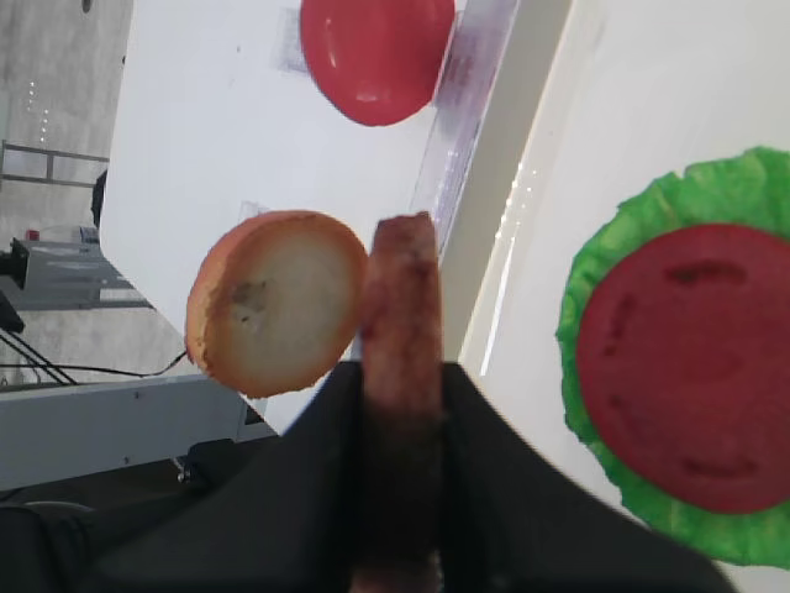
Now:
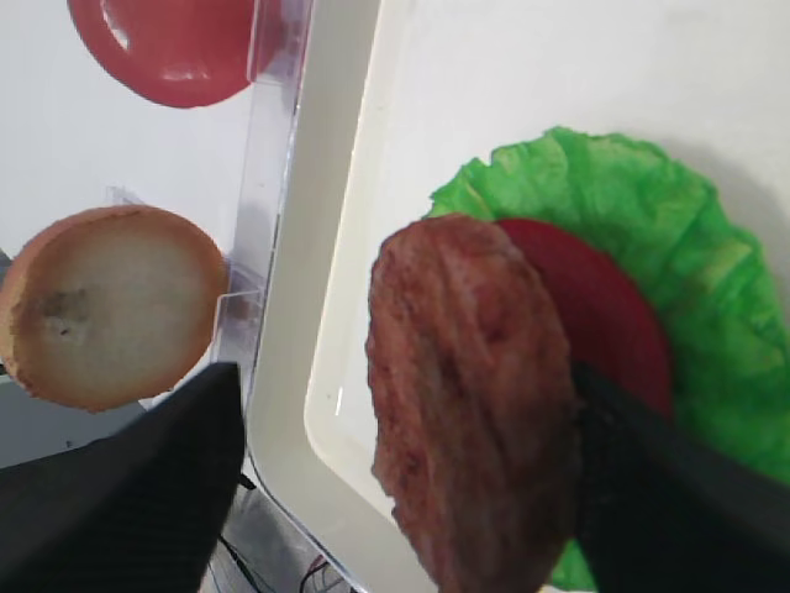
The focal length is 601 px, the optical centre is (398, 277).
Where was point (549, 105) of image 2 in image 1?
[730, 133]
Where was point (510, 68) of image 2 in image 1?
[689, 101]
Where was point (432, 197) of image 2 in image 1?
[619, 206]
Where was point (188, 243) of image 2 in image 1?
[346, 250]
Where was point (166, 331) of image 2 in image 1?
[318, 328]
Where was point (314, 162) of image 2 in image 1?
[484, 179]
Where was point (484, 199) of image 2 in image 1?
[673, 209]
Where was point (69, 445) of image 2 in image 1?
[128, 461]
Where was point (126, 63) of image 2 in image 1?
[334, 82]
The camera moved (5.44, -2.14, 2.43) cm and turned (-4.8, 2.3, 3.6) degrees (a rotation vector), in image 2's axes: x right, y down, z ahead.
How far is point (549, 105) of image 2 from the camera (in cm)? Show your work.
Same point in image 1: (730, 133)
Lens distortion: small
Corrected for the turn = (730, 133) rotated by (4.8, -2.3, -3.6) degrees = (696, 62)
Shift in x = 696 - 549 = 147 px
Pixels from centre = 696 - 398 = 298 px
Depth = (focal length * move right - pixels from centre * move ahead) / shift = (601 * 5.44 - 298 * 2.43) / 147 = (3269.44 - 724.14) / 147 = 2545.3 / 147 = 17.3 cm
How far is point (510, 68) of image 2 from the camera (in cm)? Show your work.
Same point in image 1: (689, 101)
Lens distortion: small
Corrected for the turn = (689, 101) rotated by (4.8, -2.3, -3.6) degrees = (655, 31)
Shift in x = 655 - 510 = 145 px
Pixels from centre = 655 - 398 = 257 px
Depth = (focal length * move right - pixels from centre * move ahead) / shift = (601 * 5.44 - 257 * 2.43) / 145 = (3269.44 - 624.51) / 145 = 2644.93 / 145 = 18.2 cm
